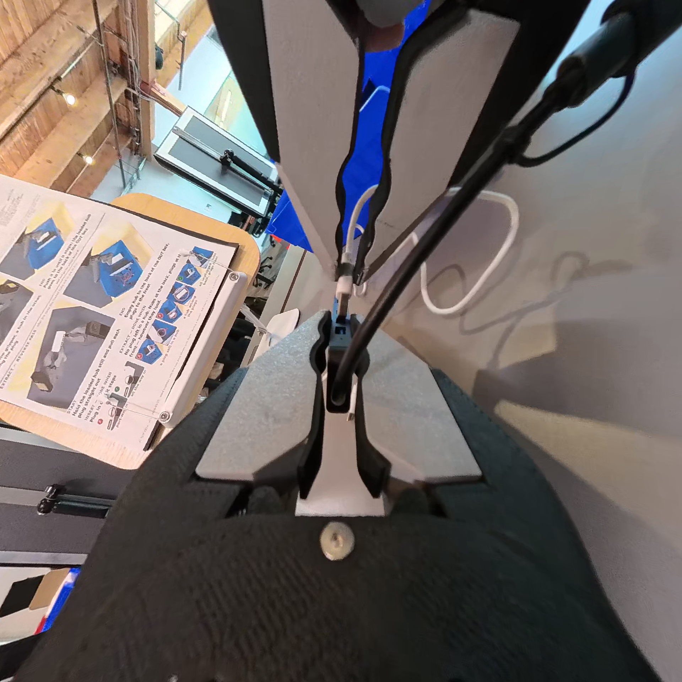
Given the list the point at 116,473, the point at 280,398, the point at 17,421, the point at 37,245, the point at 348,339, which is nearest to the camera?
the point at 280,398

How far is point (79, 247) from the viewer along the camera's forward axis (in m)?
0.393

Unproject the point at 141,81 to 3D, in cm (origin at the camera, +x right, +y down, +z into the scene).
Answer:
(-328.1, -426.0, 469.8)

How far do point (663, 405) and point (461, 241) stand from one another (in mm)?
161

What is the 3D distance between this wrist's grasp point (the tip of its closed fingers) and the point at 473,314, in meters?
0.093

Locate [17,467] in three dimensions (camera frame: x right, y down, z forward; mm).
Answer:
(-659, 258, 584)

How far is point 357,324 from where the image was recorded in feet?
0.391

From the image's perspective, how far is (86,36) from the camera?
341.7 centimetres

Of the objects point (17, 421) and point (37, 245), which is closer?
point (17, 421)

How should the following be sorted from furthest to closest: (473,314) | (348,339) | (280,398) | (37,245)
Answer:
(37,245) > (473,314) > (348,339) > (280,398)

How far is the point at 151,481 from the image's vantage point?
62mm

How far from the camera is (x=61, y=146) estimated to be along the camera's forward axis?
413.2cm

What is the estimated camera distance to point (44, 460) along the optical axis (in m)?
0.606

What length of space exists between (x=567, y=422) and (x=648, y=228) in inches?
3.69

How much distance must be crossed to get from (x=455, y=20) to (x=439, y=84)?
12 mm

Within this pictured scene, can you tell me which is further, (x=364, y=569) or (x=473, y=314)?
(x=473, y=314)

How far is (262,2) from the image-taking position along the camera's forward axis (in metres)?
0.069

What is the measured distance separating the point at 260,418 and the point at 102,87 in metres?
6.948

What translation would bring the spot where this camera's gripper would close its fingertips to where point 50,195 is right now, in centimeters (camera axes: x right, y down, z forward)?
(-42.5, -19.9, 26.7)

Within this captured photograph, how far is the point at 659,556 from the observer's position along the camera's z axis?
0.295ft

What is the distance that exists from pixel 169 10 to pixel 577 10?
8.059m

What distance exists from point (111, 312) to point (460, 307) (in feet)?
1.388

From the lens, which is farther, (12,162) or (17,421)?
(12,162)

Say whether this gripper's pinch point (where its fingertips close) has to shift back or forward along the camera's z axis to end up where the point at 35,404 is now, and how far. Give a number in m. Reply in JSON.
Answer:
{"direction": "forward", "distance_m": 0.196}

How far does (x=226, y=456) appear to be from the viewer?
6.8cm

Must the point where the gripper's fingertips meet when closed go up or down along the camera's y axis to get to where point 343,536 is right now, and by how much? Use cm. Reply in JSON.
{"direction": "down", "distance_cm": 5.0}

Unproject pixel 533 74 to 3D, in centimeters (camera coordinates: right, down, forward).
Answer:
(5.3, -7.3, 7.8)
